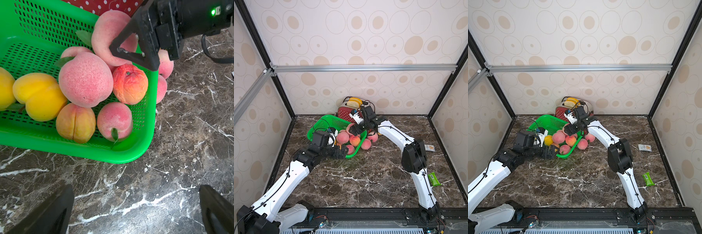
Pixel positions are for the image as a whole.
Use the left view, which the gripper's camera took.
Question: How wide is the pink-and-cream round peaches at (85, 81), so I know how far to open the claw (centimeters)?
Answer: I'd put it at 7.8cm.

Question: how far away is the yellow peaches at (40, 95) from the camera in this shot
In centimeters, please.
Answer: The depth is 21.7cm.

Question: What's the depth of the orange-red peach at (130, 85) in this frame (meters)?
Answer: The camera is 0.239m from the orange-red peach at (130, 85).

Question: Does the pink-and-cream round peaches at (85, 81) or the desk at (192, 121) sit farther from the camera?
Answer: The desk.

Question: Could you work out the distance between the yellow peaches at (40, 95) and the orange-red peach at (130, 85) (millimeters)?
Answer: It comes to 151mm.

